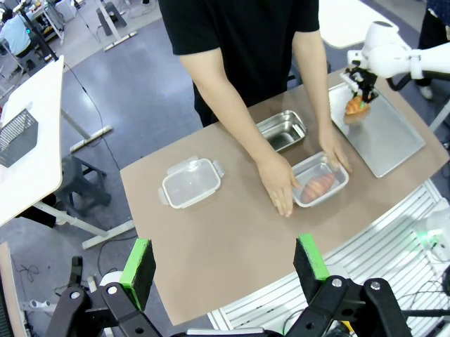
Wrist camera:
- where is the croissant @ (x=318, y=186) relative to the camera? answer as x, y, z in meters, using x right, y down, z forward.
= [0.284, 0.042, 0.741]
